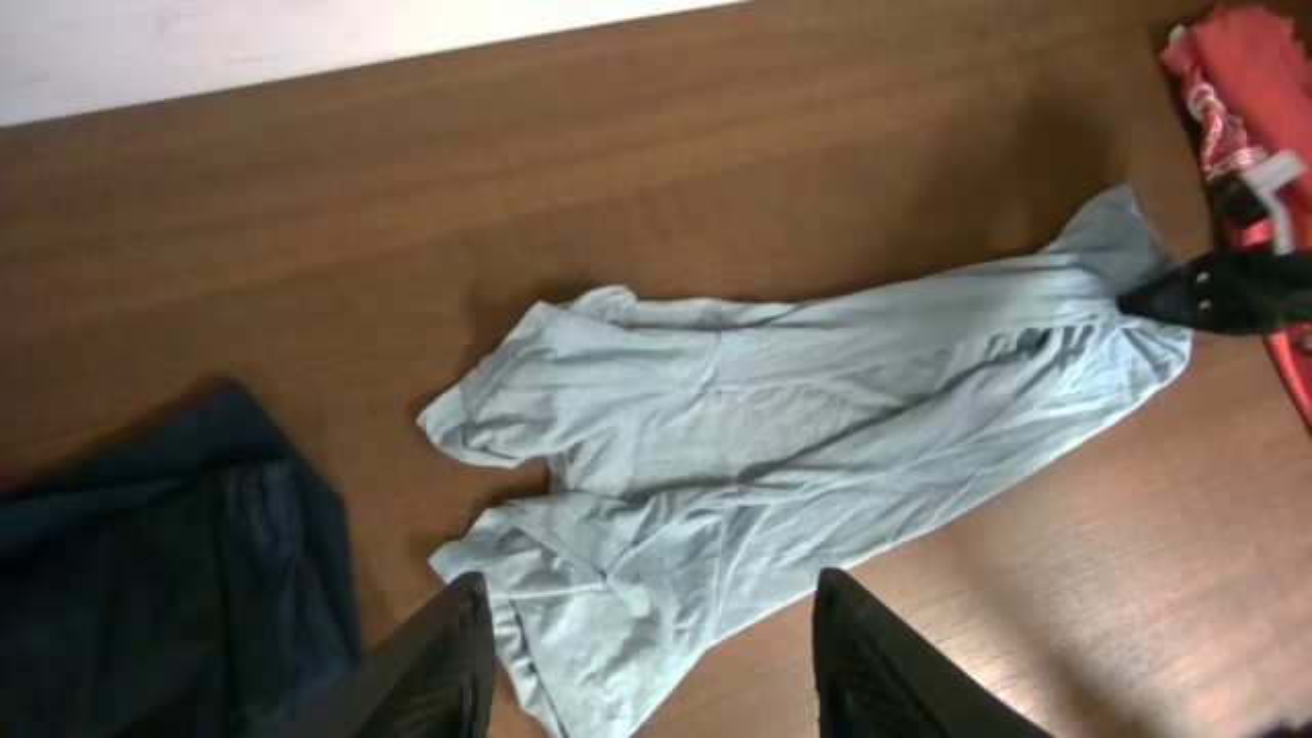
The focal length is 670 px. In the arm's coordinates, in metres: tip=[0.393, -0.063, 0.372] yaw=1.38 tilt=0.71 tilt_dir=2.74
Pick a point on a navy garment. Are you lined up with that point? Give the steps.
Navy garment: pixel (179, 618)
Going straight down, the gripper lands at: (556, 546)
Error right in the picture ≈ -0.205 m
Error up in the picture ≈ -0.040 m
Picture right, in the arm's axes = (cos(yaw), sin(yaw)) = (cos(1.38), sin(1.38)) = (0.190, 0.982)
Picture up, in the arm's axes = (-sin(yaw), cos(yaw)) = (-0.982, 0.190)
Move = error right · picture right + error up · picture up = -0.205 · (0.190, 0.982) + (-0.040) · (-0.982, 0.190) = (0.000, -0.209) m
New position = tip + move = (0.393, -0.063) + (0.000, -0.209) = (0.393, -0.272) m
Distance to move = √(0.000² + (-0.209)²) = 0.209 m
Lined up (within 0.02 m)? 0.209 ≥ 0.02, so no
